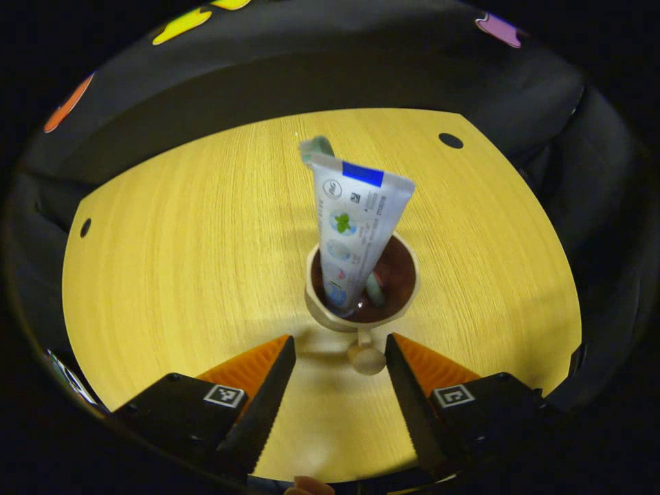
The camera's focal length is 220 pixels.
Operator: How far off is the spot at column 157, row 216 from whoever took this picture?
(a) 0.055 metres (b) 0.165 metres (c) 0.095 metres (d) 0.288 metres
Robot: d
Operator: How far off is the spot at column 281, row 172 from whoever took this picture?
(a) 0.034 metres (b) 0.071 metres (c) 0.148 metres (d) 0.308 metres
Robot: d
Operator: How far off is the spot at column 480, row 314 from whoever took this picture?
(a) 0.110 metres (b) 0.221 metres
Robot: b
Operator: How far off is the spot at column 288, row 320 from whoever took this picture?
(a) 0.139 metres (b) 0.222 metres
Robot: b
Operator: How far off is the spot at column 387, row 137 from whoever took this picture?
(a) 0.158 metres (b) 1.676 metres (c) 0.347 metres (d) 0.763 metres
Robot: c
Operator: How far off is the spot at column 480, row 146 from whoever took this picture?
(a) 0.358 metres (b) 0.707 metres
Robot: a
